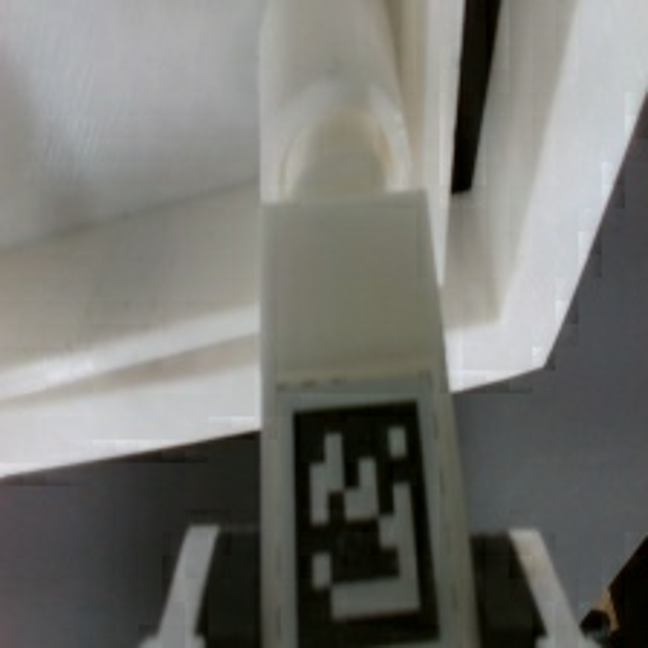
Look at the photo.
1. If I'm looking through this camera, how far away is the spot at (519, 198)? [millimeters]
approximately 112 mm
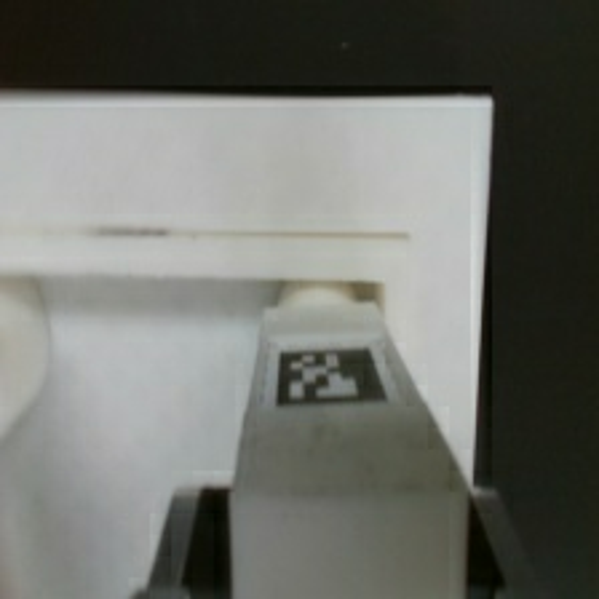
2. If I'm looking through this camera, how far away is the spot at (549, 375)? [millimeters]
approximately 148 mm
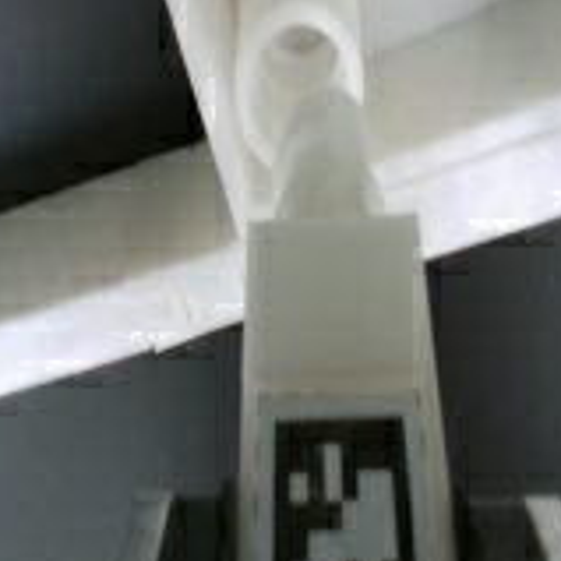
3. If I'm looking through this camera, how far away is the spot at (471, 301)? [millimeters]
approximately 226 mm
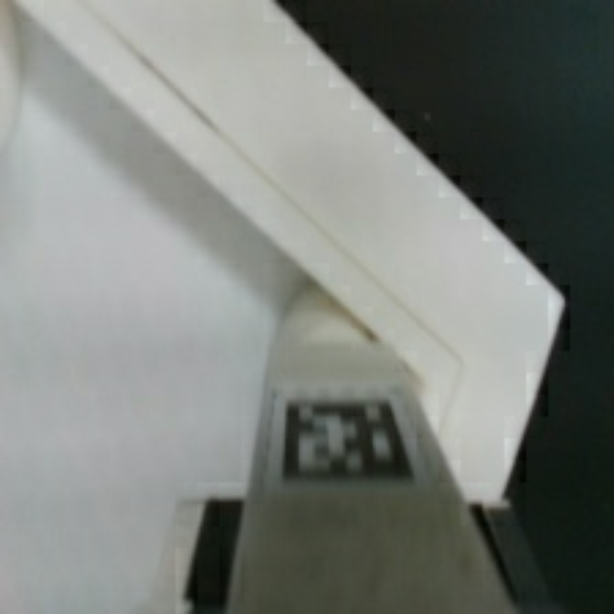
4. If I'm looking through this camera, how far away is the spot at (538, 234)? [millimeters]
approximately 138 mm
